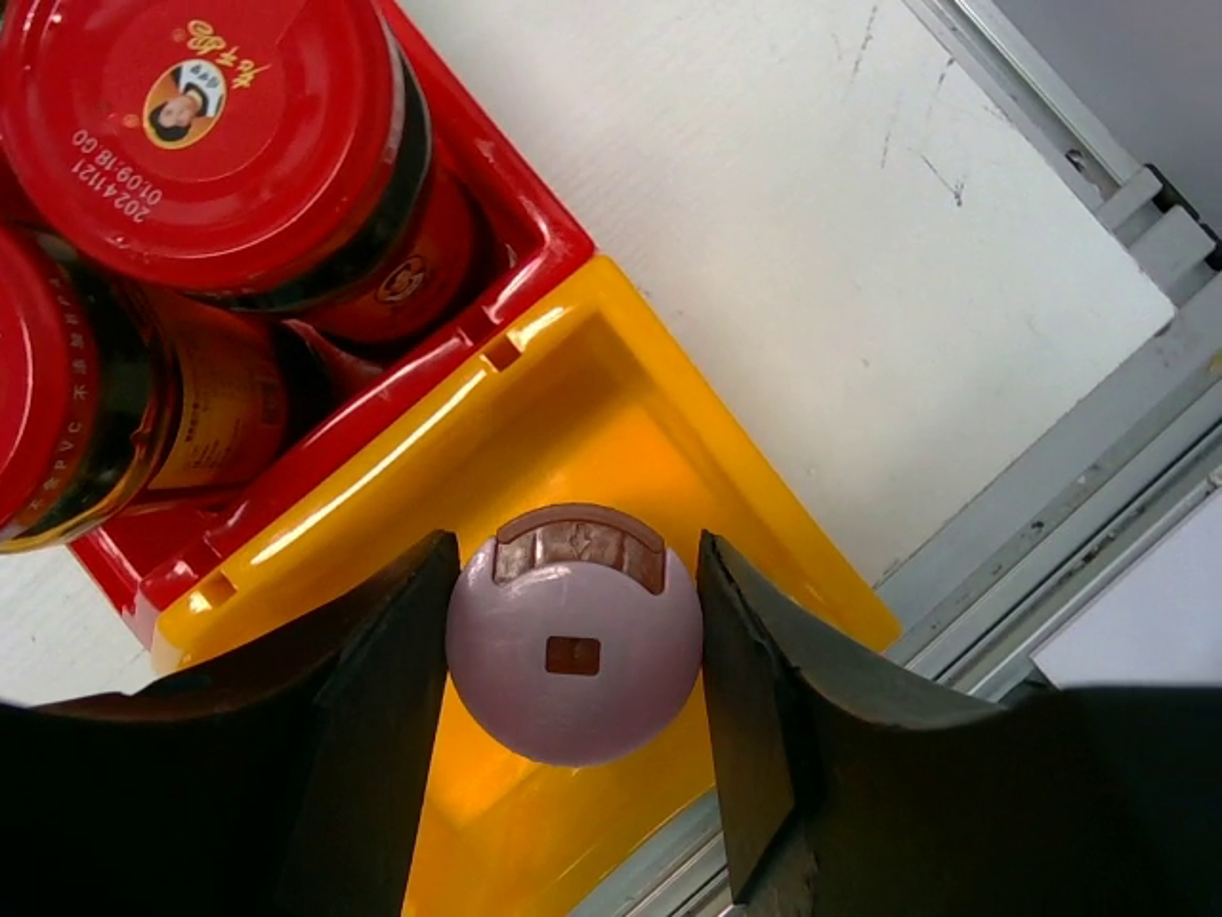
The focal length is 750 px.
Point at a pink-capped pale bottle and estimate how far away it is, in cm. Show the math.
Pixel: (575, 646)
Endpoints: (483, 726), (665, 544)
Apparent size = √((665 − 483)² + (726 − 544)²) = 257 px
Real size ≈ 4.5 cm
Depth = focal length × real size ÷ apparent size = 750 × 4.5 ÷ 257 = 13.1 cm
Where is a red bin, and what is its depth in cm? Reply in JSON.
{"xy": [520, 245], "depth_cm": 19.5}
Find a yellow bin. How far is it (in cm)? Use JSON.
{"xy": [640, 428], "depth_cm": 25.5}
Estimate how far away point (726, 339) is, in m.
0.26
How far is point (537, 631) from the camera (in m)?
0.13
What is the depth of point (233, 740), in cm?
6.1
